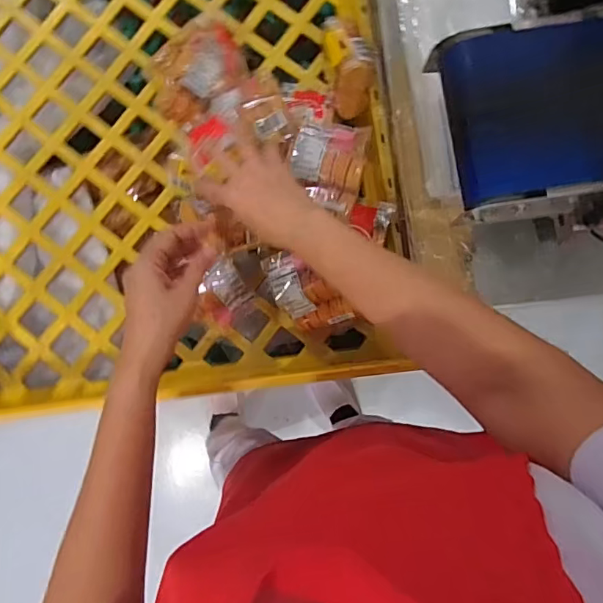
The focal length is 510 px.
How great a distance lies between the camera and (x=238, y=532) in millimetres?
275

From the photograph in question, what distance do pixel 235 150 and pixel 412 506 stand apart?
394 mm

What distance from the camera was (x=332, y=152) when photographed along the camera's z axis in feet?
1.871

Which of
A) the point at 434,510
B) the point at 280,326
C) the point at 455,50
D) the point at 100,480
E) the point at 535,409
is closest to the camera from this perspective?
the point at 434,510

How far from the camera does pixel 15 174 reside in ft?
2.282

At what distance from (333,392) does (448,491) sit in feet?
3.346

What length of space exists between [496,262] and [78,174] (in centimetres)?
55.2

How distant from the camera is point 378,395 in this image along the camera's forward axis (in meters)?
1.329

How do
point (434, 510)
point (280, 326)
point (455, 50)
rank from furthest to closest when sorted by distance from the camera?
1. point (280, 326)
2. point (455, 50)
3. point (434, 510)

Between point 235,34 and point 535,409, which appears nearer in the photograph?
point 535,409

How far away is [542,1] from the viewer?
0.513m

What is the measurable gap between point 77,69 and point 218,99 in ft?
0.803

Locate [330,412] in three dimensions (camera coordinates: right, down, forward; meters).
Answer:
(0.071, 0.278, 1.277)

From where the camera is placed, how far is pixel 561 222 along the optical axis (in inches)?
20.53

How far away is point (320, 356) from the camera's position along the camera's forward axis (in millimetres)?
665

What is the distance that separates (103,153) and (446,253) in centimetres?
48.0

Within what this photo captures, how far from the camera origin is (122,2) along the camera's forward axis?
71.9 centimetres

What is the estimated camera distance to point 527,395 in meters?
0.337

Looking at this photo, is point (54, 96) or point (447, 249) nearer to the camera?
point (447, 249)

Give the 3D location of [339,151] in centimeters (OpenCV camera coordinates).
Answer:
(4.1, -16.8, 57.0)

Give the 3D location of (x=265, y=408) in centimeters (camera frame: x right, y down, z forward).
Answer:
(-9.5, 28.1, 133.6)

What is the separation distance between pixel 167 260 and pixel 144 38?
0.457m

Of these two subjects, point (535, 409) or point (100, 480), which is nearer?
point (535, 409)
